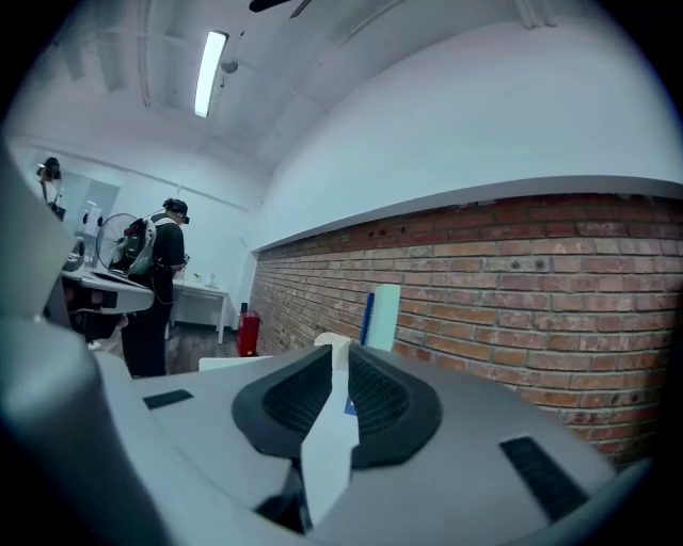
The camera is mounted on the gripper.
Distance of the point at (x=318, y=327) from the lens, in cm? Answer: 102.2 cm.
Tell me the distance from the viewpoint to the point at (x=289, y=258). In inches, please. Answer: 61.8 in.
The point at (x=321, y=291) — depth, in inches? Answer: 42.5 in.
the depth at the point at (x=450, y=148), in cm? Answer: 46.7 cm.
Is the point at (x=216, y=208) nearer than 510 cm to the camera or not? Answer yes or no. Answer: Yes.
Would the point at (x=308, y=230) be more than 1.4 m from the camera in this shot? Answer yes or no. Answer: No.
